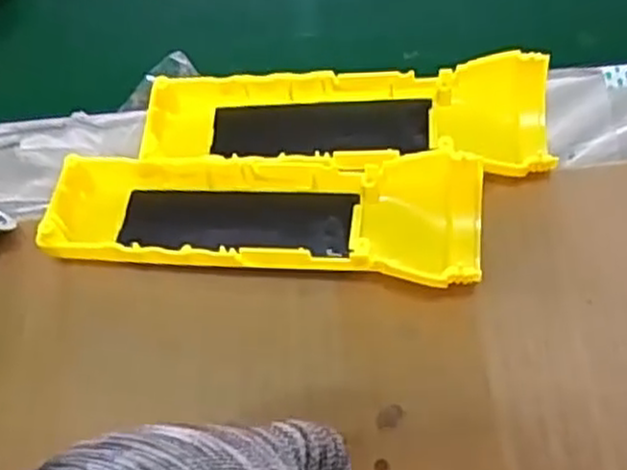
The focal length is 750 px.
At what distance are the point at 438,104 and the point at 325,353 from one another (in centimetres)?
11.5

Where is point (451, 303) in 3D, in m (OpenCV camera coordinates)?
(0.051, 0.025, 0.274)

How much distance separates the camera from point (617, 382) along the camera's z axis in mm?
258

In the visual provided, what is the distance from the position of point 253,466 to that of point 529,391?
0.416ft

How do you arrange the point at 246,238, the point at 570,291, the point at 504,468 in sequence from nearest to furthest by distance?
the point at 504,468 → the point at 570,291 → the point at 246,238

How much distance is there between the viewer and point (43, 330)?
0.284 m

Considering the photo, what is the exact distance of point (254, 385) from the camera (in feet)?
0.881

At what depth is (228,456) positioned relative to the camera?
16.7cm

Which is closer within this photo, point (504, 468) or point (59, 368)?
point (504, 468)

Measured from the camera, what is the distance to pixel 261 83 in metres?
0.316

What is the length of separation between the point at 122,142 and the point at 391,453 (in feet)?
0.572

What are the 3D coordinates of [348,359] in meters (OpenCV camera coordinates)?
(0.013, 0.045, 0.271)

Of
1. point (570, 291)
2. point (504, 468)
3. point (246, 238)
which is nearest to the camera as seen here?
point (504, 468)

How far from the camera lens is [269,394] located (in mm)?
267

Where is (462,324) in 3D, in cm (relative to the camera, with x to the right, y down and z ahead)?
(5.4, 3.3, 27.1)

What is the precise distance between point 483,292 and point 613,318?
4.7 cm

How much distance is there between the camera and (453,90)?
12.03 inches

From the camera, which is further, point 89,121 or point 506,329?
point 89,121

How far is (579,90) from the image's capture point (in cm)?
31.9

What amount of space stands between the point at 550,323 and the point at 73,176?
0.191 metres

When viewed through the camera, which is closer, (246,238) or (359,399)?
(359,399)

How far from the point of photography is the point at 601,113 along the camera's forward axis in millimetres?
313

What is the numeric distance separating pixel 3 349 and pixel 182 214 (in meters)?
0.086
